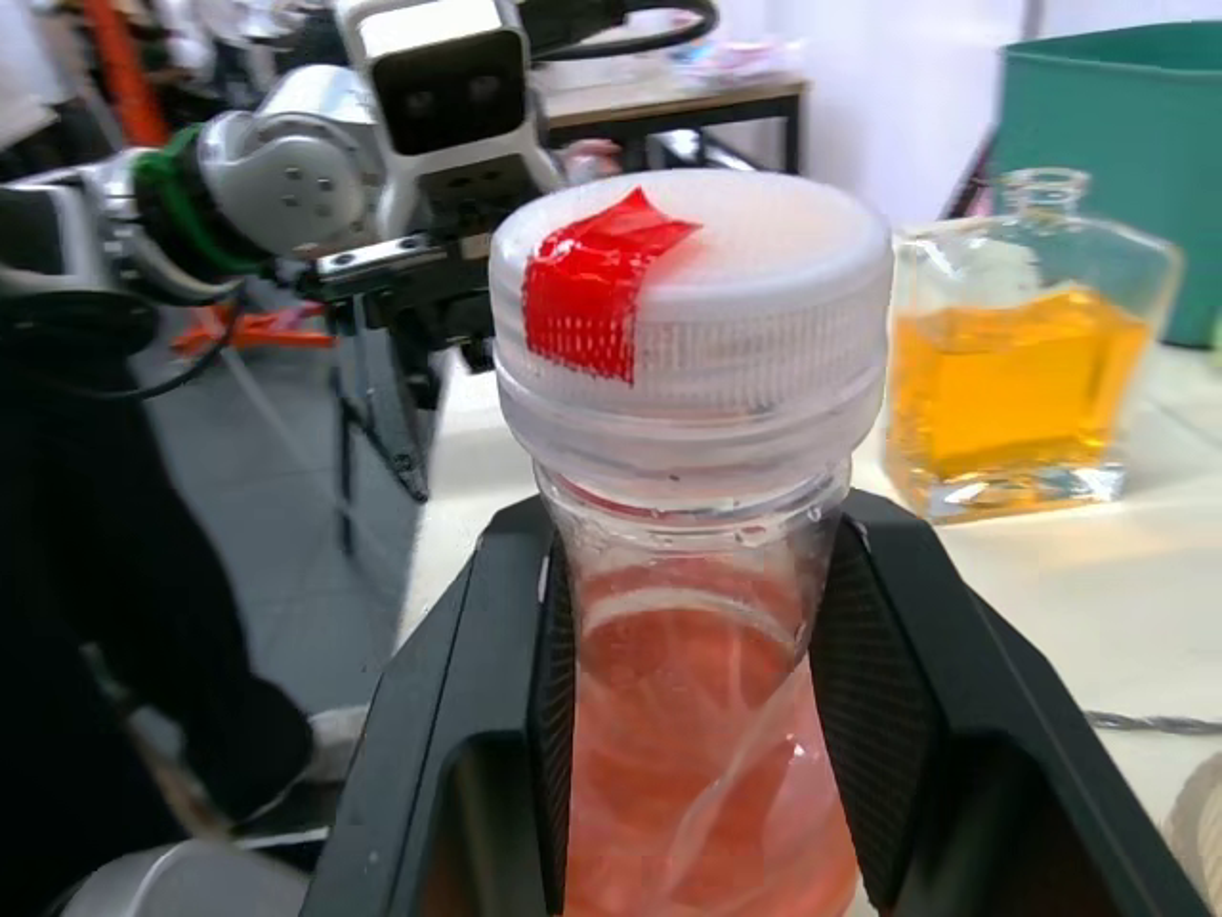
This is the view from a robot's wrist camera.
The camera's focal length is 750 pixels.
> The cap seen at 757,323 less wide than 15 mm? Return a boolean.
False
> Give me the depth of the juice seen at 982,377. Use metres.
0.295 m.
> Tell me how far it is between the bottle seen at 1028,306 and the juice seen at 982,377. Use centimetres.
3.1 cm.
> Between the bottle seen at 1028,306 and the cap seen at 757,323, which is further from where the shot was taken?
The bottle.
